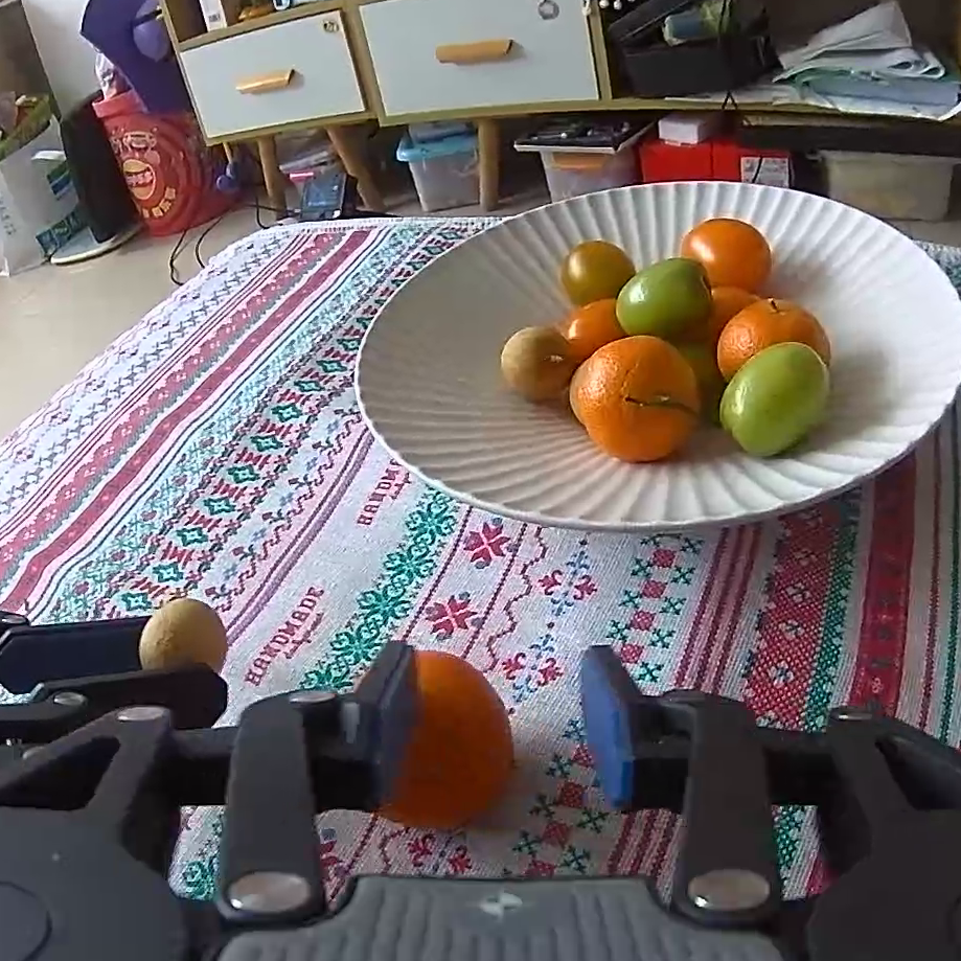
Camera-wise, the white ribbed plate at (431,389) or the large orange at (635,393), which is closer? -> The large orange.
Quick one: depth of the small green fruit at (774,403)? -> Roughly 204 millimeters.
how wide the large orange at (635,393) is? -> Roughly 36 millimeters.
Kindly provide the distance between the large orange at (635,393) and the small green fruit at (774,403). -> Roughly 40 millimeters.
